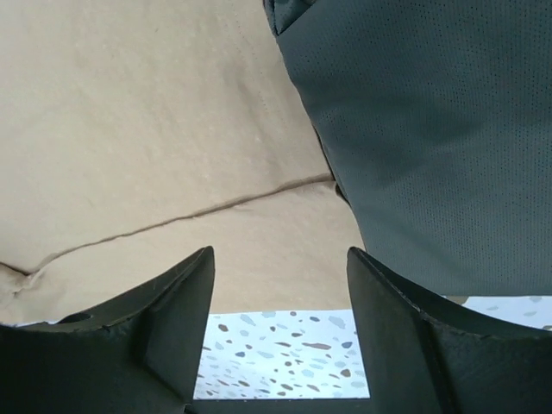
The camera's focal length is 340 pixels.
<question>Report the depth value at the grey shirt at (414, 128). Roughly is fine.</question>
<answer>142 mm</answer>
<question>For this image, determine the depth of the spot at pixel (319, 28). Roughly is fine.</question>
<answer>123 mm</answer>
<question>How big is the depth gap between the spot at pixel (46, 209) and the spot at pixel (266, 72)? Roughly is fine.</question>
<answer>136 mm</answer>
